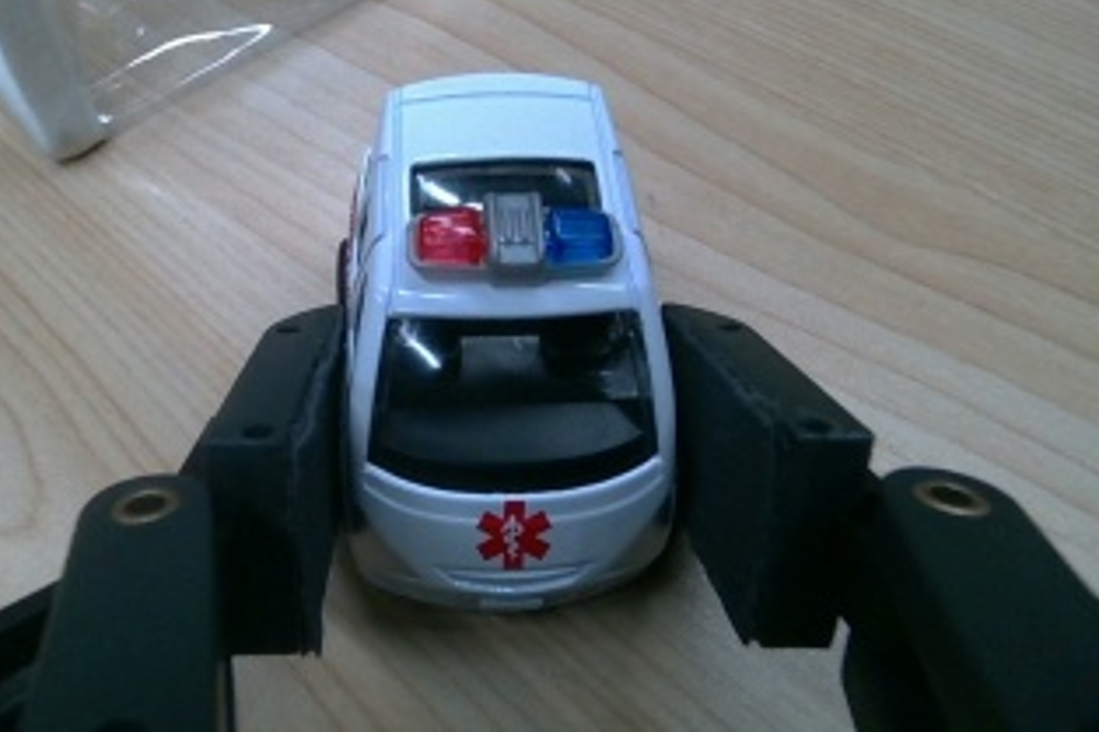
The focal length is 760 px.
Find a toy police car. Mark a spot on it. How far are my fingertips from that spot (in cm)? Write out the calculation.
Where the fingertips would meet: at (500, 356), depth: about 11.2 cm
Toy police car: at (509, 376), depth: about 8.0 cm
Forward = object depth - fingertip depth = 8.0 - 11.2 = -3.2 cm
Right of the fingertips: about -0.2 cm
Down from the fingertips: about 0.0 cm
Straight-line distance = sqrt(forward^2 + right^2 + down^2) = sqrt((-3.2)^2 + (-0.2)^2 + 0.0^2) = 3.2 cm
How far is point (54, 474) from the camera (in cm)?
11.0
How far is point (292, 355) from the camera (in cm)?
8.3
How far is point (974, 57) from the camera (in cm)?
15.6
